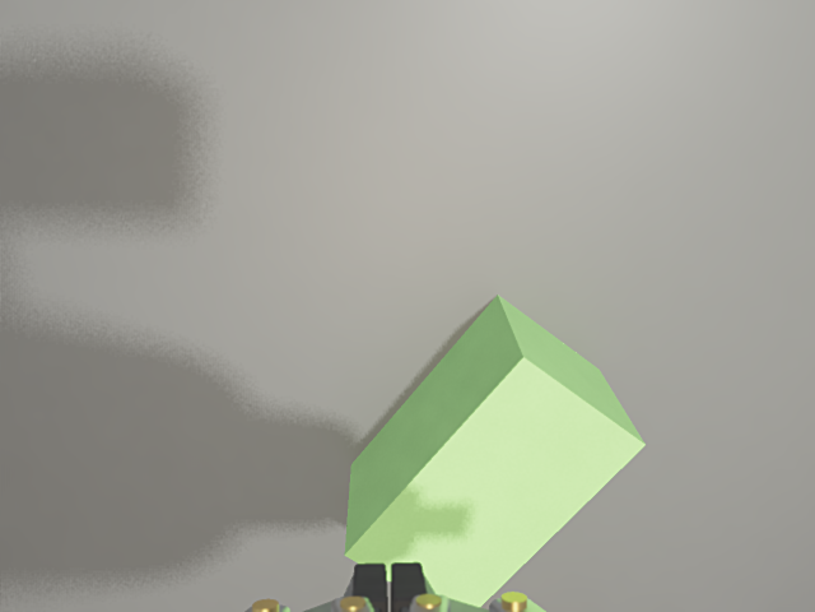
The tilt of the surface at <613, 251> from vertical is 90 deg.
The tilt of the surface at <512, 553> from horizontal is 0 deg.
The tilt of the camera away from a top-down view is 22 deg.
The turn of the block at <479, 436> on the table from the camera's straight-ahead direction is 42 deg.
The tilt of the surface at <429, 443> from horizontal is 90 deg.
